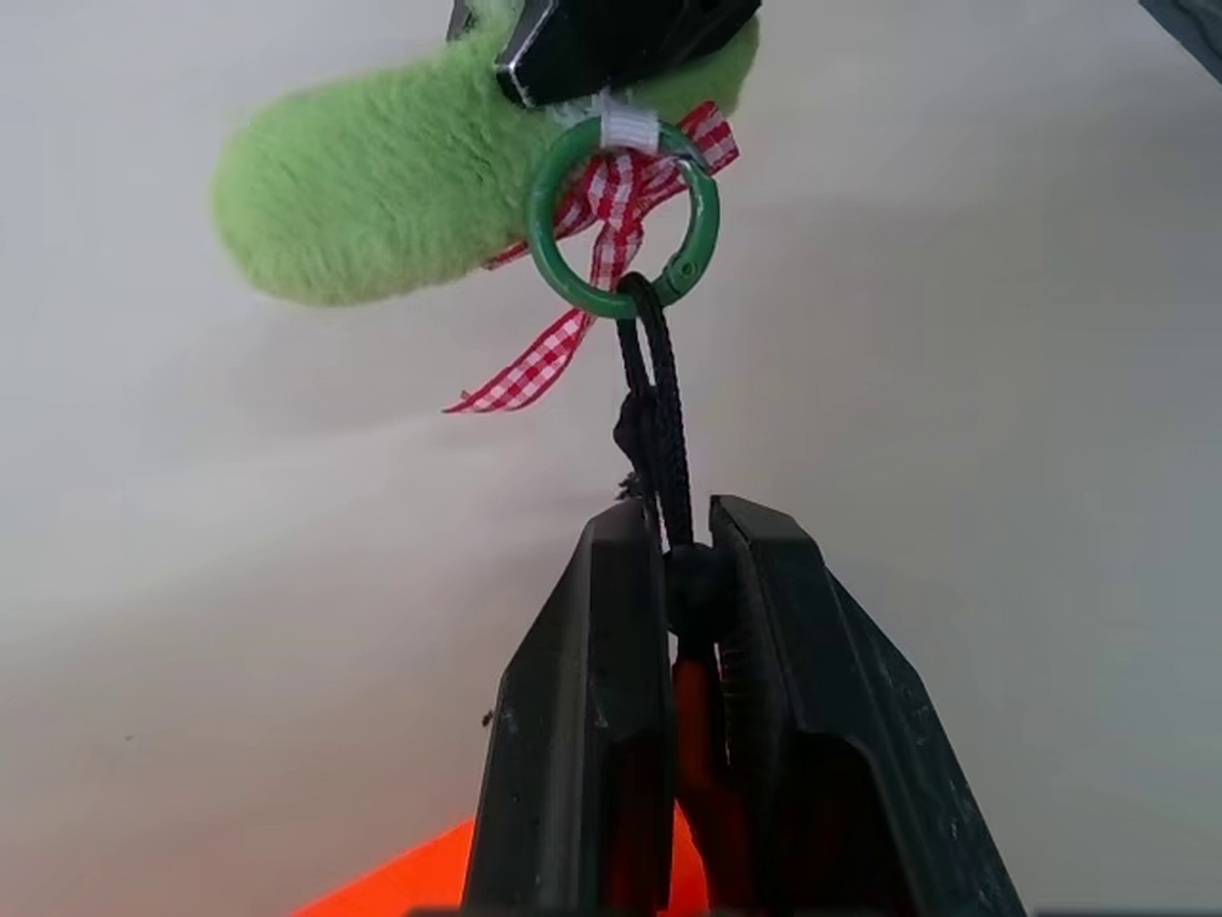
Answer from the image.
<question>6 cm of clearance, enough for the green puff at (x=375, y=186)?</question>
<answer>Yes</answer>
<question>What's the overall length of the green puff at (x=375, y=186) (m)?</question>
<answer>Approx. 0.048 m</answer>
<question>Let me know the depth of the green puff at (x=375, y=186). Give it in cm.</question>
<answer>Approx. 10.3 cm</answer>
